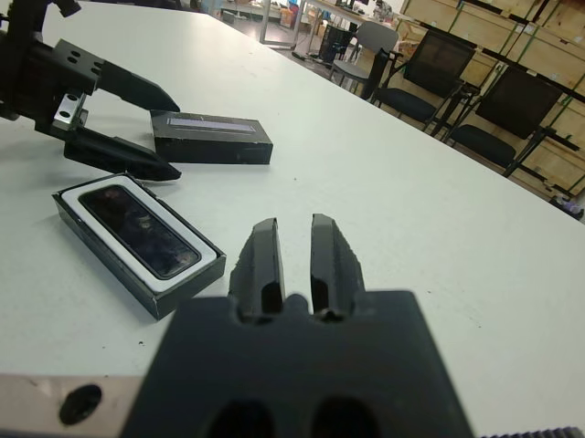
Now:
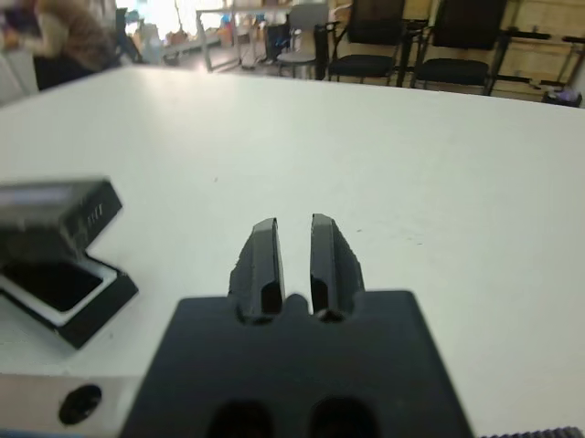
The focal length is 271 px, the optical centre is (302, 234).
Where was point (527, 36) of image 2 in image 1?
[560, 140]
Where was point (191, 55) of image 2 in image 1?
[248, 20]
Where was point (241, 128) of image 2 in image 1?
[319, 134]
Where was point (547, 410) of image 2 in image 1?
out of view
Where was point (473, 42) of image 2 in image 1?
[511, 125]
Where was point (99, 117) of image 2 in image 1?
[174, 57]
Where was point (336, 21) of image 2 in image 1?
[399, 53]
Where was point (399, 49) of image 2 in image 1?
[446, 104]
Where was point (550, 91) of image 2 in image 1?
[559, 197]
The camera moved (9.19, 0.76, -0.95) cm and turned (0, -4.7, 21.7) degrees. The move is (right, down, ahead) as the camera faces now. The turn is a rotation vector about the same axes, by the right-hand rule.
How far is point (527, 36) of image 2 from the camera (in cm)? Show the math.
Same point in image 1: (560, 140)
Lens distortion: too large to triangulate
Estimated depth ≈ 186.7 cm
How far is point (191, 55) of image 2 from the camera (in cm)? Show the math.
Same point in image 1: (248, 20)
Lens distortion: small
Without the rotation = (248, 20) rotated by (0, 4.7, -21.7) degrees = (197, 55)
Parallax in x = 197 - 191 = 6 px, too small to triangulate
Estimated depth ≈ 350.8 cm
